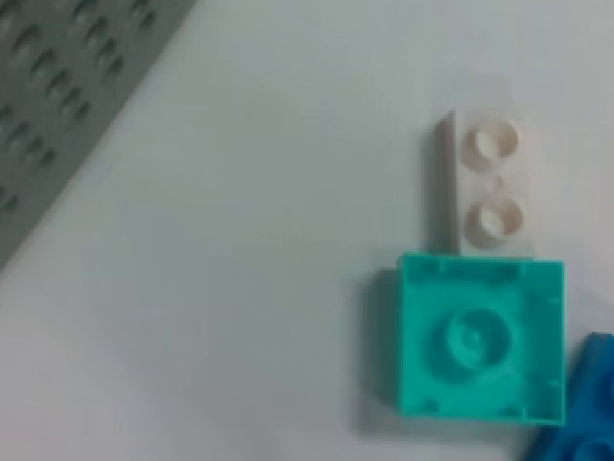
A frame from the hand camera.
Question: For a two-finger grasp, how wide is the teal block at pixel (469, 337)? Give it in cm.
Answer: 3.3cm

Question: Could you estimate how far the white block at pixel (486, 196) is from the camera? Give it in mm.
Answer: 196mm

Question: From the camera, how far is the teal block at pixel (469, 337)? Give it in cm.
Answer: 19.4cm

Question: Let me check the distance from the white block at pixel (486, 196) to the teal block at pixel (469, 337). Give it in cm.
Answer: 2.9cm

